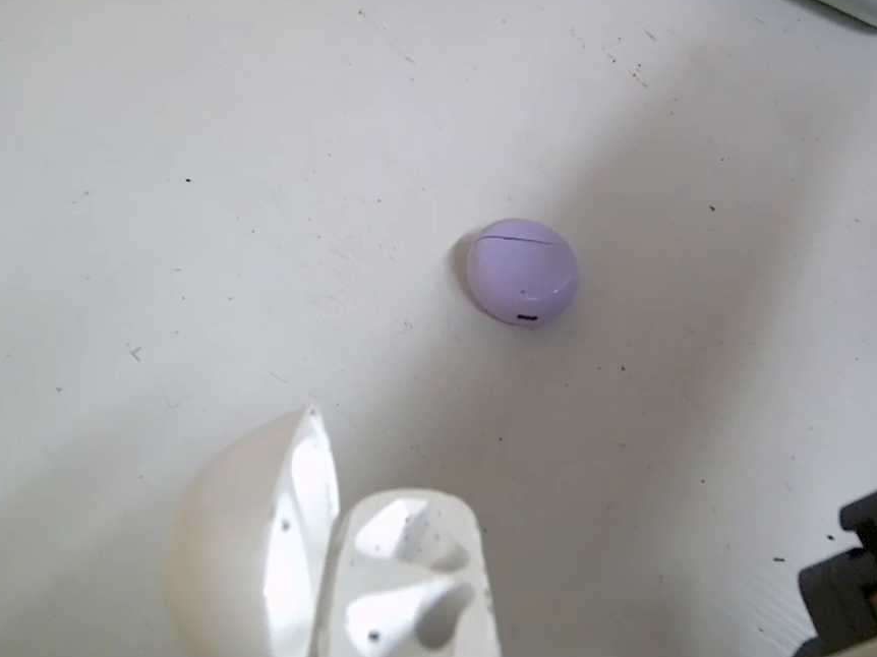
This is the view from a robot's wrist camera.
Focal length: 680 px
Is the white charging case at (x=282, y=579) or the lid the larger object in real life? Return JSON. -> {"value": "white charging case"}
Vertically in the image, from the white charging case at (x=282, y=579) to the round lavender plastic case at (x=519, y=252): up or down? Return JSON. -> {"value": "up"}
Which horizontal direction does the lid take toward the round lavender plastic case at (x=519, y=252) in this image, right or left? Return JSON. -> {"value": "right"}
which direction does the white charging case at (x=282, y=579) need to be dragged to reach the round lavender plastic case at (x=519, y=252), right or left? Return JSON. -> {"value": "right"}
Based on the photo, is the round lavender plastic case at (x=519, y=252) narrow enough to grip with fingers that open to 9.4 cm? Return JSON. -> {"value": true}
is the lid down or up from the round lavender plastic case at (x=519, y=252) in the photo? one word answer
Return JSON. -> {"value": "down"}
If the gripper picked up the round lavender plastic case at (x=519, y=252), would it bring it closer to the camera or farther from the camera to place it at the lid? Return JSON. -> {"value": "closer"}
